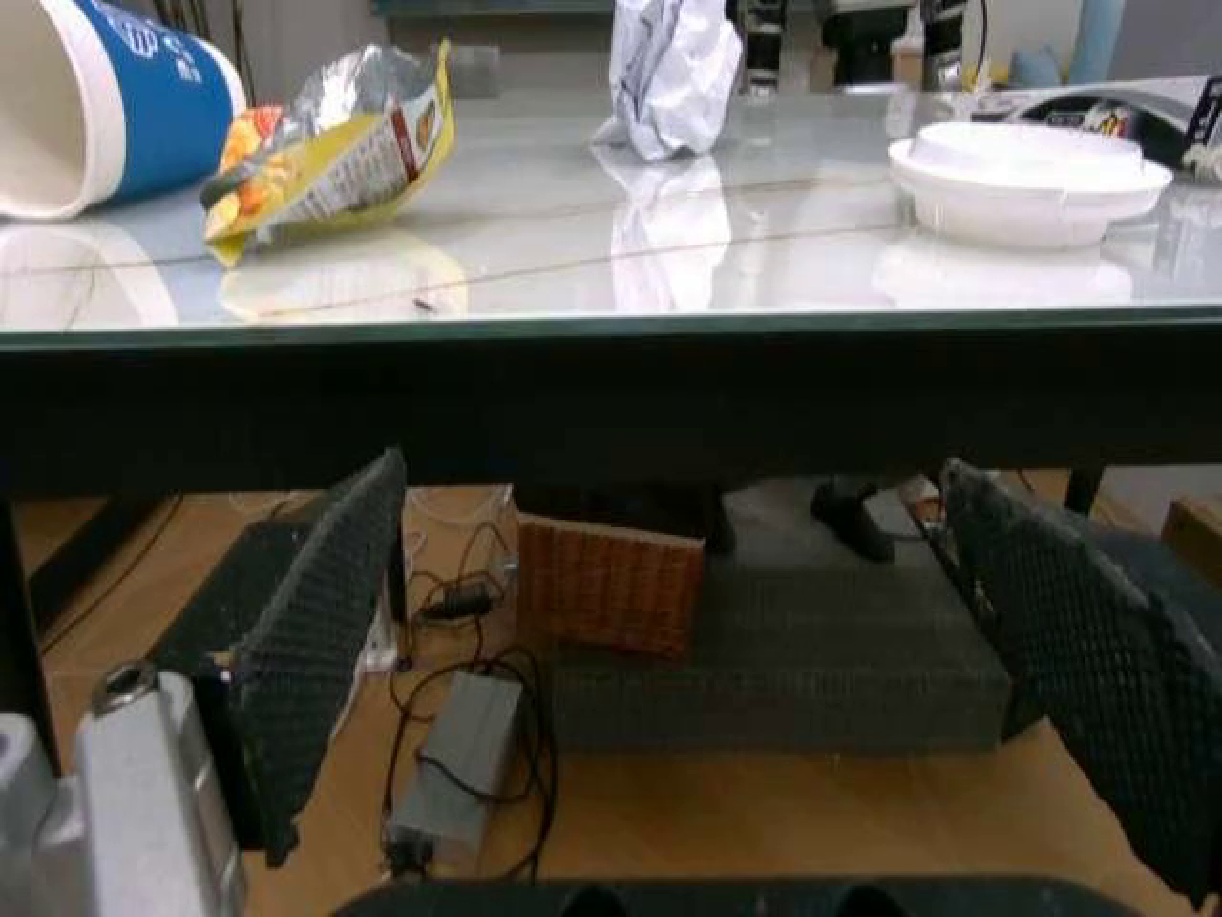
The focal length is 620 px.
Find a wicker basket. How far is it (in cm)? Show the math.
Position in the image: (611, 583)
Edges: (519, 575), (695, 599)
Size in the image = sqrt((695 - 519)**2 + (599 - 575)**2) = 178 px
Actual size ~ 29.2 cm
Distance from the camera = focal length * actual size / size in the image = 620 * 29.2 / 178 = 101.7 cm
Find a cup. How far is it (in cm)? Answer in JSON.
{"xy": [105, 98], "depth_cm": 26.7}
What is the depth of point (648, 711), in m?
1.030
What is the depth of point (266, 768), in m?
0.072
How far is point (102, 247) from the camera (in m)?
0.245
